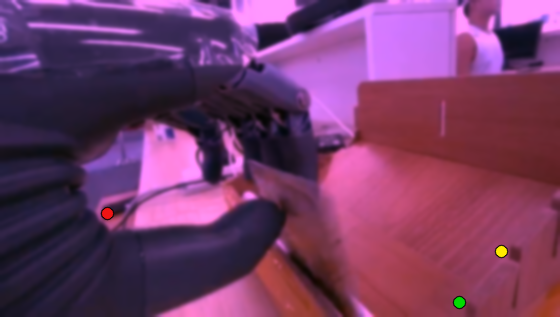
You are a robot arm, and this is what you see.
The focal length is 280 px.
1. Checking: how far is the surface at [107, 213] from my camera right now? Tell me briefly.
The surface at [107, 213] appears at a camera distance of 68.6 cm.
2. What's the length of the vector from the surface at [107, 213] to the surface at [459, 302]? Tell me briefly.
The distance from the surface at [107, 213] to the surface at [459, 302] is 76.7 cm.
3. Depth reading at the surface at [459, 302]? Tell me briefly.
From where the picture was taken, the surface at [459, 302] is about 11.4 cm away.
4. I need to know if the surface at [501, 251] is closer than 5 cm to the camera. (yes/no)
No
